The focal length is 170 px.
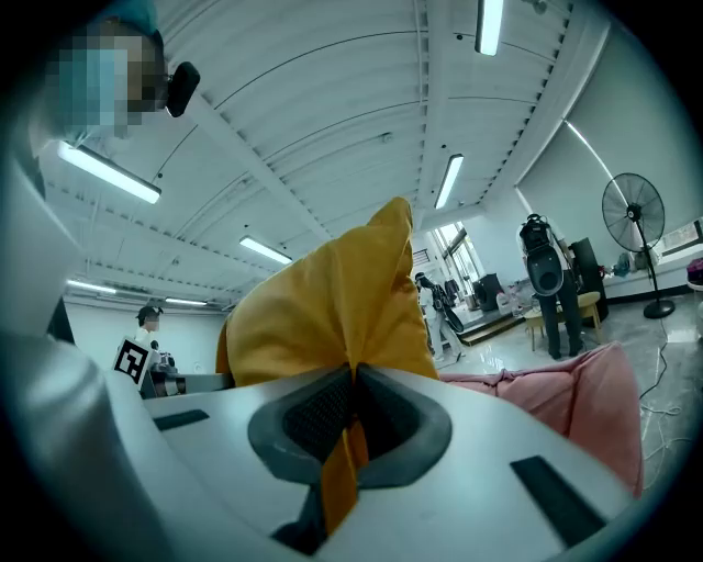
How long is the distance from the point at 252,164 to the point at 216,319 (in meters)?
5.436

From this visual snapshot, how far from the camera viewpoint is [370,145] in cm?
160.7

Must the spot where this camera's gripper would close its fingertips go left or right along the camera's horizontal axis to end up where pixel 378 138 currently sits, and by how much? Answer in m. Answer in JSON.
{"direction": "right", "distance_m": 0.292}

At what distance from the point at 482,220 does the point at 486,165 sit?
5.865 feet

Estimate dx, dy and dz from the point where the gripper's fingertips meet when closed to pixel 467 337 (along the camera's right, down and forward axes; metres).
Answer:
(2.328, 1.066, 2.791)

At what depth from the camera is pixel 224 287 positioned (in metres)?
4.033

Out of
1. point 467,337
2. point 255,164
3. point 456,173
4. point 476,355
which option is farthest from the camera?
point 467,337

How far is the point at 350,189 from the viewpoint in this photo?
2260 millimetres

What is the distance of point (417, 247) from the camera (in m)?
5.282

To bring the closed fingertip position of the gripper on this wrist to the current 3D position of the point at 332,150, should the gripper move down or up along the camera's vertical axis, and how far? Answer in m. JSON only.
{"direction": "up", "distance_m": 1.549}

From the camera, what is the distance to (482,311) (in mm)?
3753

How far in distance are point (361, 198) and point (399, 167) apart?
0.751 metres

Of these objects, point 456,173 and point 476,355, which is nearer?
point 456,173

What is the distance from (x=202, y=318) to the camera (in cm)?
412.7

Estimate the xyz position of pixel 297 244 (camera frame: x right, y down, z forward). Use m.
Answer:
(-1.182, -0.808, 3.306)

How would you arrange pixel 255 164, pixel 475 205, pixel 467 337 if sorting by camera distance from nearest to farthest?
pixel 255 164 < pixel 467 337 < pixel 475 205

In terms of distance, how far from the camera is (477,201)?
3311 millimetres

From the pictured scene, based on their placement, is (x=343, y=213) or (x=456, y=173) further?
(x=343, y=213)

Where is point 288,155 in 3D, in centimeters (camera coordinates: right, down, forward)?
(-70.9, -138.7, 146.5)

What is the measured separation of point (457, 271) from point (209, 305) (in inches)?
316.16

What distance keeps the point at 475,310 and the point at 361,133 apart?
206.95 inches

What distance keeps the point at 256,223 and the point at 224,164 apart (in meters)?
1.134

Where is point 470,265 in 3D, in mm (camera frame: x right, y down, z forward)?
(3525, -536, 4364)

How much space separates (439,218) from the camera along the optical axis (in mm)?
3619

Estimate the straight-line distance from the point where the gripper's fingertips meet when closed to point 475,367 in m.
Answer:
2.684

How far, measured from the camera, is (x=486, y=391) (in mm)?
321

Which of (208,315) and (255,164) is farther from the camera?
(208,315)
